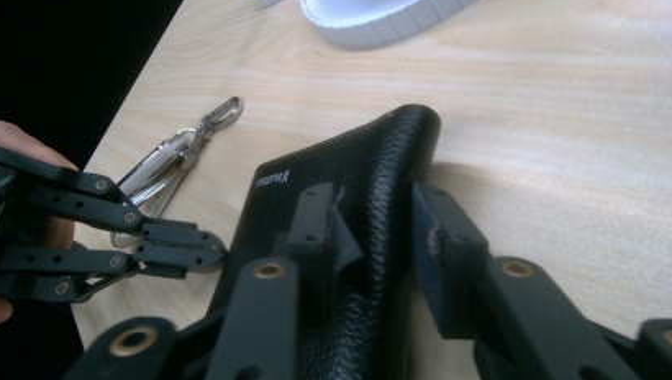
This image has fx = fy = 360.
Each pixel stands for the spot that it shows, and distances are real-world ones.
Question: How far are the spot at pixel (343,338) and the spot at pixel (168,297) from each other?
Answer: 17.0 centimetres

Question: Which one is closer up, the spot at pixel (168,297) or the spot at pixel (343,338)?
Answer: The spot at pixel (343,338)

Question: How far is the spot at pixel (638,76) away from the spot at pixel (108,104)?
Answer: 75.9 centimetres

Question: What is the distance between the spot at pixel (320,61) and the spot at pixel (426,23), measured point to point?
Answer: 7.1 centimetres

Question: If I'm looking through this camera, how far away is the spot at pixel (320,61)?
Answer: 21.3 centimetres

